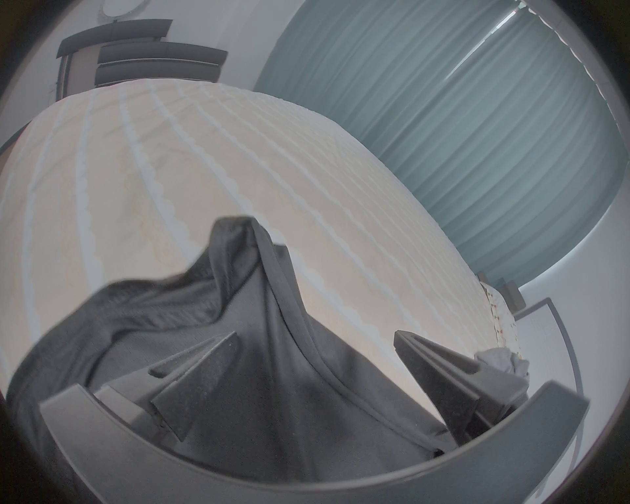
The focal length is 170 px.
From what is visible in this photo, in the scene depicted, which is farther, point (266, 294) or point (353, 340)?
point (353, 340)

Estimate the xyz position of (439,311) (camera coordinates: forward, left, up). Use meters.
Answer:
(0.286, -0.256, -0.122)

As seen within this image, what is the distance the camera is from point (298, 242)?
187 millimetres

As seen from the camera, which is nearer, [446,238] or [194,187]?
[194,187]

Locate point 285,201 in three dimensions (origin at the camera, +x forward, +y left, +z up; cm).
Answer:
(21.5, 3.6, 6.5)

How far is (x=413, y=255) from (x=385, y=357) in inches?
10.60

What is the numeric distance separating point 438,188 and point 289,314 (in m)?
1.422

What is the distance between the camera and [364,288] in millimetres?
200

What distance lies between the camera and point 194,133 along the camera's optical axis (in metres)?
0.192

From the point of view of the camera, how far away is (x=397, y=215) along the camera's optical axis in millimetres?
447

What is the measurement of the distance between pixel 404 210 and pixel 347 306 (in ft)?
1.637

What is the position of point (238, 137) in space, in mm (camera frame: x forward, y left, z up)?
(243, 130, 195)

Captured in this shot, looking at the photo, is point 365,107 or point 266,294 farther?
point 365,107

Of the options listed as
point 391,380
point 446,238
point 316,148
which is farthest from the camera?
point 446,238

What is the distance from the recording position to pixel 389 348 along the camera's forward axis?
0.168m

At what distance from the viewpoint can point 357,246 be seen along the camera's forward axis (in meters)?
0.244

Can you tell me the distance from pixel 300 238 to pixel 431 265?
381 mm

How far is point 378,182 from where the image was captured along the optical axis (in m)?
0.551

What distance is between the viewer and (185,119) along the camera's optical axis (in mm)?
198

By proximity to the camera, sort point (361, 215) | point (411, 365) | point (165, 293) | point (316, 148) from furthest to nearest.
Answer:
point (316, 148)
point (361, 215)
point (165, 293)
point (411, 365)

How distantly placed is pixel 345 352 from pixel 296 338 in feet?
0.165

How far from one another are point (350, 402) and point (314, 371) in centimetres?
4.3

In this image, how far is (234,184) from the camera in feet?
0.598
